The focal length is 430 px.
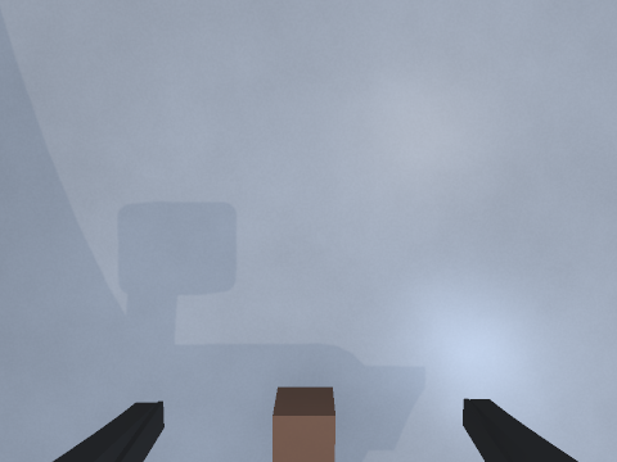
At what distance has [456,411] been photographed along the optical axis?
0.469 ft

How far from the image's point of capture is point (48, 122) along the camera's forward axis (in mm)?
135

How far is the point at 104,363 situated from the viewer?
0.467 ft

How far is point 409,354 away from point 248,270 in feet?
0.20

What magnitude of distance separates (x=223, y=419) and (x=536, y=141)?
0.443 feet

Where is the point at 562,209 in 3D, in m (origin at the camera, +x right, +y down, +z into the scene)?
(0.082, -0.007, 0.136)

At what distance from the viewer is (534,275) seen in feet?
0.45

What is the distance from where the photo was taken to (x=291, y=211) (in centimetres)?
13.7

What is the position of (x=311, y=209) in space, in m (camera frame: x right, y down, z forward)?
(0.001, -0.007, 0.137)

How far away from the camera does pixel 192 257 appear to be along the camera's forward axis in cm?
13.9

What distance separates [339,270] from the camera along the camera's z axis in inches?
5.46

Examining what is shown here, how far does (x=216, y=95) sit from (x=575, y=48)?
112mm

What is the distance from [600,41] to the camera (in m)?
0.13

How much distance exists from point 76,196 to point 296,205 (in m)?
0.07
